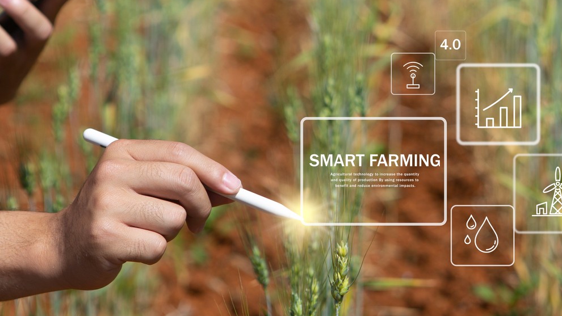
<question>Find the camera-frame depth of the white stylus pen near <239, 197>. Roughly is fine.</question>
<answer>Roughly 61 cm.</answer>
